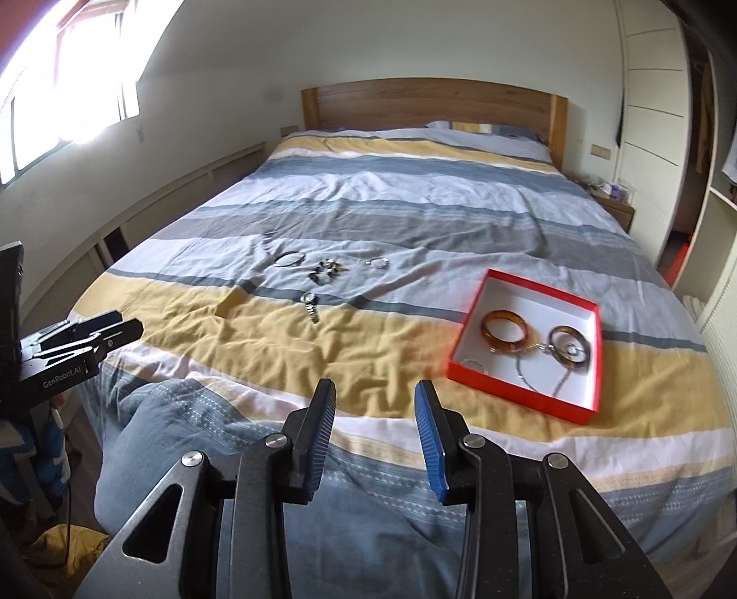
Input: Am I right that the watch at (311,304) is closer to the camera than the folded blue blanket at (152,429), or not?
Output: No.
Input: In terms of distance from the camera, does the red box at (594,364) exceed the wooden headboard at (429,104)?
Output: No.
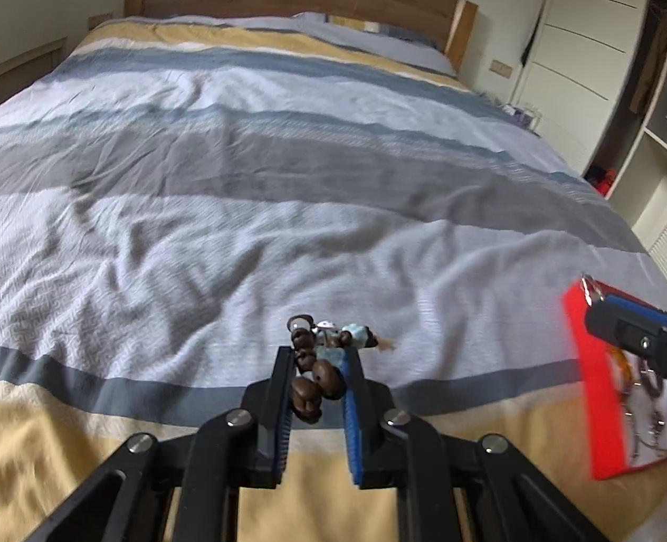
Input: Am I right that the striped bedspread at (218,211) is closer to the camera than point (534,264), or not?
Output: Yes.
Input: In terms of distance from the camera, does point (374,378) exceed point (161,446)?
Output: Yes.
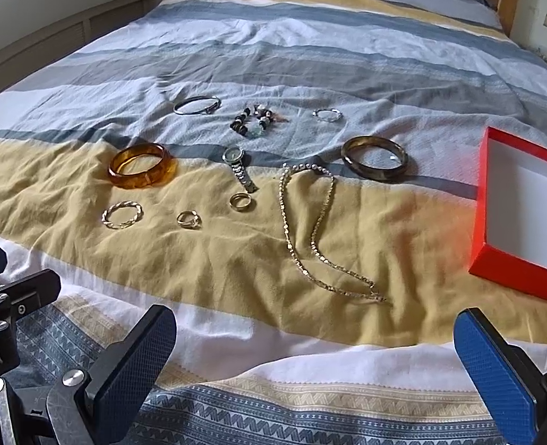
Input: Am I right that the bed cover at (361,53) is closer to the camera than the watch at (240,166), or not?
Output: No.
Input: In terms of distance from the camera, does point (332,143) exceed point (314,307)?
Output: Yes.
